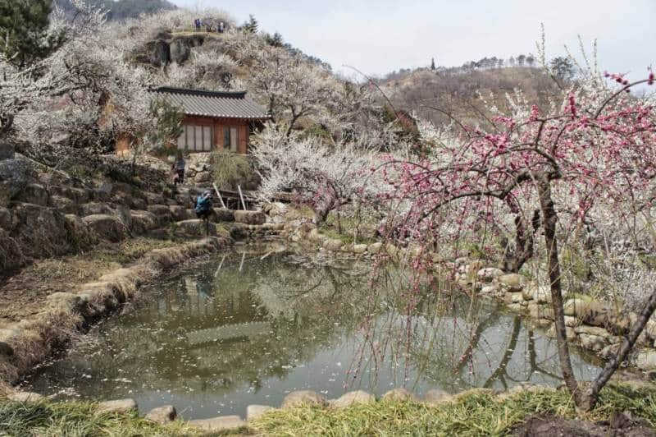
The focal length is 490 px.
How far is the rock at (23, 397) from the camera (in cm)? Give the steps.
Edges: (7, 396), (43, 396)
True size ≈ 32.8 cm
Apparent size = 43 - 7 = 36 px
Depth = focal length · true size / apparent size = 490 · 32.8 / 36 = 446.4 cm
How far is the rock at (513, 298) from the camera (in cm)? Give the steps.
Edges: (503, 299), (524, 299)
True size ≈ 37.4 cm
Apparent size = 524 - 503 = 21 px
Depth = focal length · true size / apparent size = 490 · 37.4 / 21 = 872.7 cm
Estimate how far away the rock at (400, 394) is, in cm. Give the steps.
Edges: (381, 398), (415, 398)
True size ≈ 30.7 cm
Apparent size = 415 - 381 = 34 px
Depth = focal length · true size / apparent size = 490 · 30.7 / 34 = 442.4 cm
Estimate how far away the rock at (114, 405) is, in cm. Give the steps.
Edges: (97, 408), (136, 404)
True size ≈ 34.5 cm
Apparent size = √((136 - 97)² + (408 - 404)²) = 39 px
Depth = focal length · true size / apparent size = 490 · 34.5 / 39 = 433.5 cm
